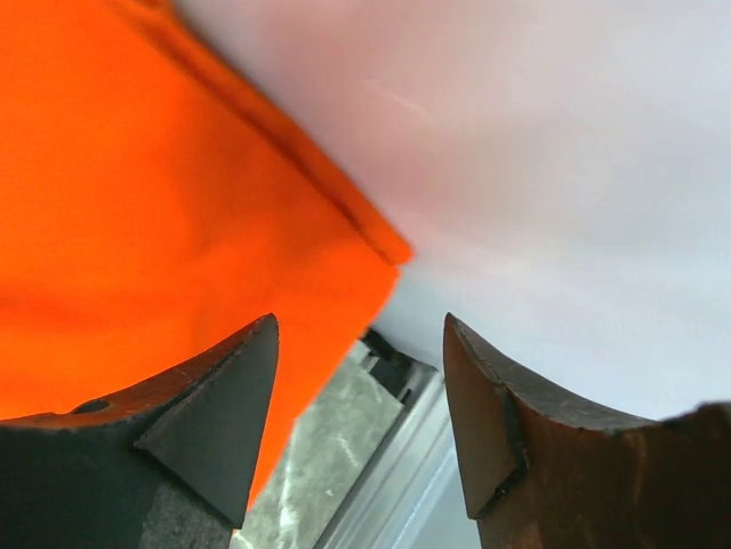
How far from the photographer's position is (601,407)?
7.7cm

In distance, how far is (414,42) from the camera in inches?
4.56

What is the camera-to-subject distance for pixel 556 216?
138 millimetres

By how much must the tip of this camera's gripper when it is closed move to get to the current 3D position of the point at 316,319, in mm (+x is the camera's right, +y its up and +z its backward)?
(-22, -4, -63)

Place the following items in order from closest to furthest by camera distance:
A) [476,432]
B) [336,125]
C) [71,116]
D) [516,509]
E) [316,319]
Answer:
[516,509]
[476,432]
[71,116]
[336,125]
[316,319]

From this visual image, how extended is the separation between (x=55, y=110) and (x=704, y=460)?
166mm

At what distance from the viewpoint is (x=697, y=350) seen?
0.152 metres

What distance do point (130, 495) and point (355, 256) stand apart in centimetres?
15.9

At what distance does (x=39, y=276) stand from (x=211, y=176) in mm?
66

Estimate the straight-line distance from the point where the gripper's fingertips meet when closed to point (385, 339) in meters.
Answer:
0.236

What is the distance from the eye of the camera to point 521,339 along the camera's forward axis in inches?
8.92

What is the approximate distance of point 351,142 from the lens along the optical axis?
0.556 ft

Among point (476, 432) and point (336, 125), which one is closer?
point (476, 432)

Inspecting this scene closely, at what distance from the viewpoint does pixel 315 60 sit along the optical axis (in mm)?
143

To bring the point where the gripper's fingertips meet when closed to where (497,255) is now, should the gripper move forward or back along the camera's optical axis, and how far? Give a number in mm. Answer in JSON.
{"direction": "forward", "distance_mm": 26}

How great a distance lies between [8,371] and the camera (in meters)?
0.140

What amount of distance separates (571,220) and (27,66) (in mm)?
162

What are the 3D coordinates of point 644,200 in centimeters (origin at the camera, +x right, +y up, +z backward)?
(6.9, 1.8, -11.4)

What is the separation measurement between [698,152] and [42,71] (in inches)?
6.69

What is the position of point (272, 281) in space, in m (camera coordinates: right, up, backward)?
(-0.045, -0.004, -0.198)

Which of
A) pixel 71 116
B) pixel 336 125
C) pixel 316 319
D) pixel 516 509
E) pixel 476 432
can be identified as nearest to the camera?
pixel 516 509

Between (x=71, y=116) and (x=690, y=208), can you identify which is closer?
(x=690, y=208)

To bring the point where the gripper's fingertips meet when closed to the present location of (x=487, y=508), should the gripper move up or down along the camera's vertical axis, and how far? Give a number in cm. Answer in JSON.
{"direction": "down", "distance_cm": 2.9}

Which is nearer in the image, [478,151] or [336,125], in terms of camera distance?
[478,151]

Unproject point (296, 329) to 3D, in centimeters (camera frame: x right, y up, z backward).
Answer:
(-3.6, -2.6, -20.8)

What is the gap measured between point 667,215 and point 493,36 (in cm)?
6.3

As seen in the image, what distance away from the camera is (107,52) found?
5.28 inches
